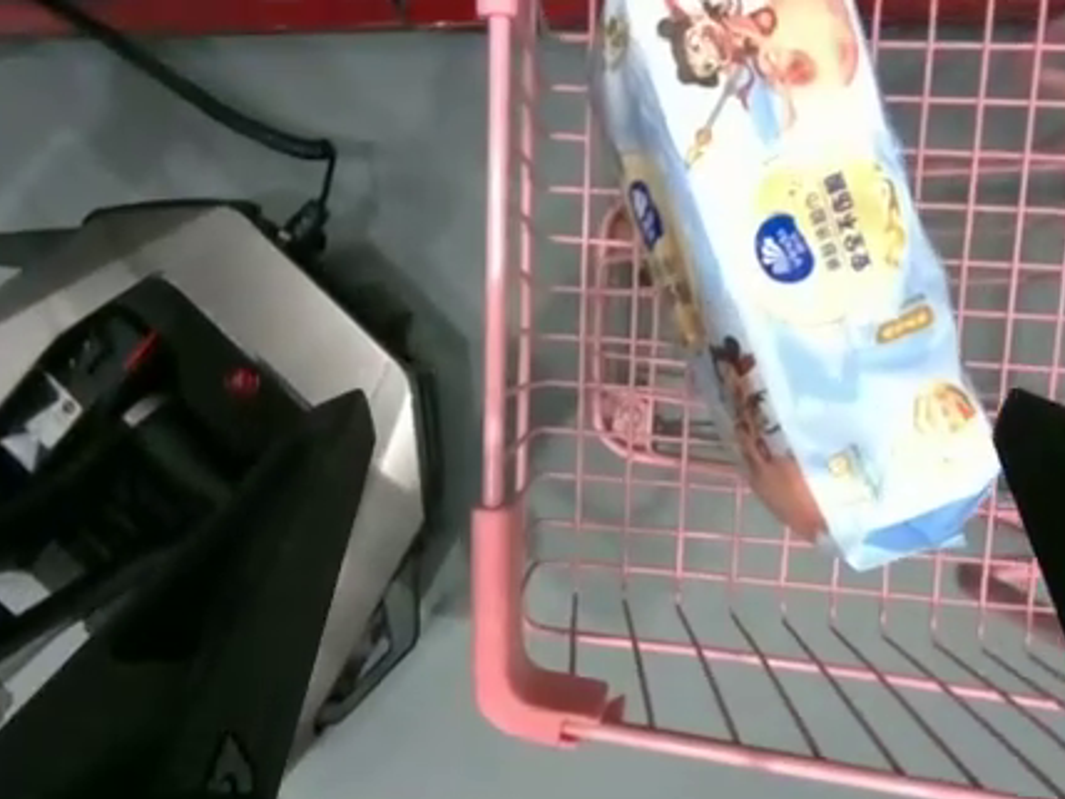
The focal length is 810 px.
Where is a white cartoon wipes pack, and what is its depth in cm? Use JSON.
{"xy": [799, 272], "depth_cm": 29.1}
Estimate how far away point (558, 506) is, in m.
1.03
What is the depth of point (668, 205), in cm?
30.5
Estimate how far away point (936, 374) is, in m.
0.30
